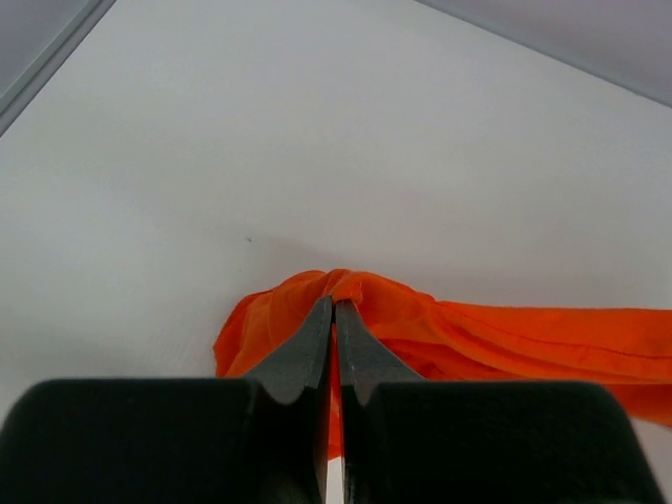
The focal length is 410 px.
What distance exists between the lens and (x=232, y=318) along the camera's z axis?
1.204 feet

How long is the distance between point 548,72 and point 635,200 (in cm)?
22.1

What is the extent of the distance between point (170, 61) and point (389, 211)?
30.8 centimetres

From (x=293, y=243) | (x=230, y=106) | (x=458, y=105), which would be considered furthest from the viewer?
(x=458, y=105)

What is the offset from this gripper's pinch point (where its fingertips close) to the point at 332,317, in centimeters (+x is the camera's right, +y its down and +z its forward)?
(0.0, 0.3, -1.2)

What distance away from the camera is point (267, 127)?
1.517ft

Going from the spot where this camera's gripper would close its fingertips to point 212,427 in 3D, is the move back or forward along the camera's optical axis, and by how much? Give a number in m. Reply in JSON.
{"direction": "back", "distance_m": 0.118}

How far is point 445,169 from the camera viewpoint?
1.594ft

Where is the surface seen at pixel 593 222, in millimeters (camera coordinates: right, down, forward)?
(313, -45, 500)

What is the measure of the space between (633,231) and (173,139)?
556mm

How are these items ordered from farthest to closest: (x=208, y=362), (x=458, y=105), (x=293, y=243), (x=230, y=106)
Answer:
1. (x=458, y=105)
2. (x=230, y=106)
3. (x=293, y=243)
4. (x=208, y=362)

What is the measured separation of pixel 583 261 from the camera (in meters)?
0.474

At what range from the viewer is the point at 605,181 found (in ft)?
1.744

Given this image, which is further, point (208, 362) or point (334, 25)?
point (334, 25)

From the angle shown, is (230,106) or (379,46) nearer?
(230,106)

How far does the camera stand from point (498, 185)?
492 millimetres

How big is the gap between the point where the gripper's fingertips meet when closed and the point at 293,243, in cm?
26.9

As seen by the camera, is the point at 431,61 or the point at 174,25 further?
the point at 431,61

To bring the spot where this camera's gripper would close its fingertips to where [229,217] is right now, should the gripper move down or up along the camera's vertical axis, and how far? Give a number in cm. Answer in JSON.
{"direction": "up", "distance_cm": 5.8}

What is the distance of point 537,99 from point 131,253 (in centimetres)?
54.8

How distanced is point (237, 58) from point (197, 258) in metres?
0.266

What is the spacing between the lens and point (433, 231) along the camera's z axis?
1.475 ft

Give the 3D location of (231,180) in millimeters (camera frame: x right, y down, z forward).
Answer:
(-111, -82, 428)

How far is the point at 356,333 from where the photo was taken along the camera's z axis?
0.108m

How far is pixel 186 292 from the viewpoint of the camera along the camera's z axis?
0.375 metres

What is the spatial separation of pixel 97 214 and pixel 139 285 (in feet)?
0.275

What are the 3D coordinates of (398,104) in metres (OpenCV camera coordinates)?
(0.075, -0.192, 0.513)
